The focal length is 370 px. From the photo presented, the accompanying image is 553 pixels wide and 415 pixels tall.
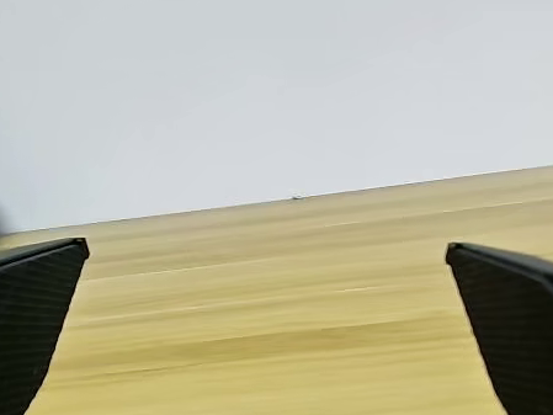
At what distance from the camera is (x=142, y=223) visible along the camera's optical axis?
31.12 inches

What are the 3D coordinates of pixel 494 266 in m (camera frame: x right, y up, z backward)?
(0.042, -0.011, -0.074)

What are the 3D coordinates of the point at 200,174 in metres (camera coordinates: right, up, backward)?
(-0.170, 0.074, -0.817)

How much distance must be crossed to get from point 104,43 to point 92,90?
0.314 feet

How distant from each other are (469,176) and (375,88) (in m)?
0.29

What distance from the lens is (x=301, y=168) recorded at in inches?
32.52

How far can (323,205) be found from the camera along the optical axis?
0.77 meters

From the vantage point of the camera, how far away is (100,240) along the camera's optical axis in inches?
27.26

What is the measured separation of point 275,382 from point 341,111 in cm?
63.4

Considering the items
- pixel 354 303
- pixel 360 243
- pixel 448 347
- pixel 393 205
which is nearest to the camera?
pixel 448 347

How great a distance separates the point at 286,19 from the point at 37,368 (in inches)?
31.09

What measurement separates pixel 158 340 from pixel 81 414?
0.09 m

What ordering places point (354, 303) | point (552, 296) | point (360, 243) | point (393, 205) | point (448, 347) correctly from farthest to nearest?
point (393, 205), point (360, 243), point (354, 303), point (448, 347), point (552, 296)

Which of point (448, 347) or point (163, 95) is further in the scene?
point (163, 95)

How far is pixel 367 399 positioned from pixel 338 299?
0.14m

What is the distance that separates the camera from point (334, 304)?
380mm

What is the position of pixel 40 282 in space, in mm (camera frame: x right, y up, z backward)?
(-49, -16, -74)

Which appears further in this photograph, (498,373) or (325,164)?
(325,164)

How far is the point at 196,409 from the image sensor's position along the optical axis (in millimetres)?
258

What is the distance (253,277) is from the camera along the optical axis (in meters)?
0.46

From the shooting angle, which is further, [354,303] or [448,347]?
[354,303]

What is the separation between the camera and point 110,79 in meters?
0.76

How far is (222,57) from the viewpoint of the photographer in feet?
2.49
